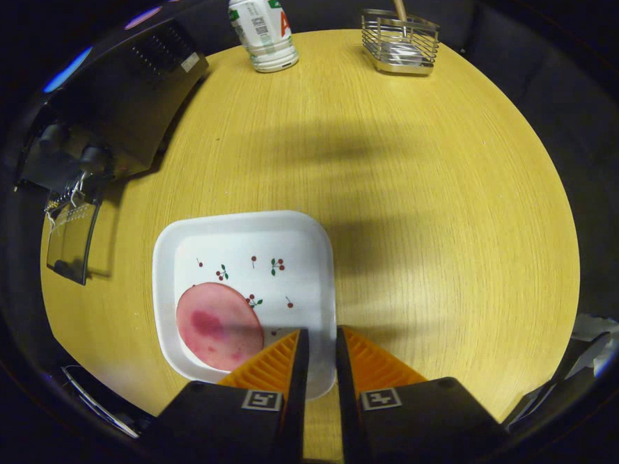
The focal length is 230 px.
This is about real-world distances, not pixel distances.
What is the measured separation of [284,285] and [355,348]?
70 millimetres

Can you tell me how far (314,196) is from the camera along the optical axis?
174 mm

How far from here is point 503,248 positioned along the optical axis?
0.136 m

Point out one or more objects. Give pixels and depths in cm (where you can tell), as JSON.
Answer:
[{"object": "white plastic bottle", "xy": [262, 28]}, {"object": "wire basket", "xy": [400, 42]}, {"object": "white square plate", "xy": [242, 259], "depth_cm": 16.7}, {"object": "round wooden table", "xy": [430, 210], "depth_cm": 15.6}, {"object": "black toaster oven", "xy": [117, 113]}]

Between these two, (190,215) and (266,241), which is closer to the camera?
(266,241)

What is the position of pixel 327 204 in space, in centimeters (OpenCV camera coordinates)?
(1.3, -2.4, 17.0)

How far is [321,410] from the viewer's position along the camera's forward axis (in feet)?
0.417

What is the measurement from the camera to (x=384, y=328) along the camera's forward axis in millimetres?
140

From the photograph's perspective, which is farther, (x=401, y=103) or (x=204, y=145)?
(x=204, y=145)

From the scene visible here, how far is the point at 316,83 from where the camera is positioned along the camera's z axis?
212mm

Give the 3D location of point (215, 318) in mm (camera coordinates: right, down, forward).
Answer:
(-75, 77, 156)

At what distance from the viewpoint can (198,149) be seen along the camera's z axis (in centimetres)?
21.3

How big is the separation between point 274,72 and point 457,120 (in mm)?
240

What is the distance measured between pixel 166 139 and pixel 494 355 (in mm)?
446

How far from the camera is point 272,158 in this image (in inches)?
7.50

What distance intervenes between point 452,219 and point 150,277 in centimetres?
28.0

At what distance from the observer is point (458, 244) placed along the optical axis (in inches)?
5.71
